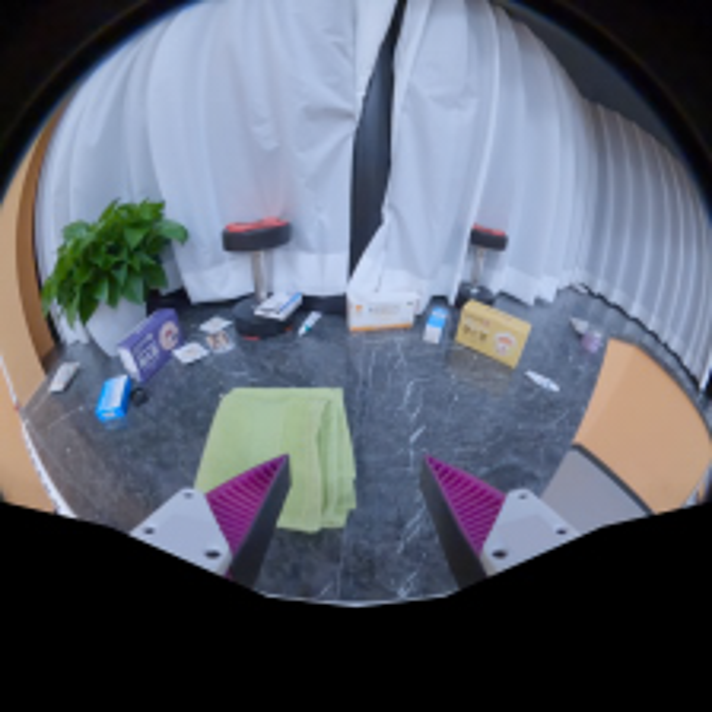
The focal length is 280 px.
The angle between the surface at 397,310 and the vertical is 8°.
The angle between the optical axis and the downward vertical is 55°.
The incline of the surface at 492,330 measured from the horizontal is 83°.
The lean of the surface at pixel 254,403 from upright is 78°.
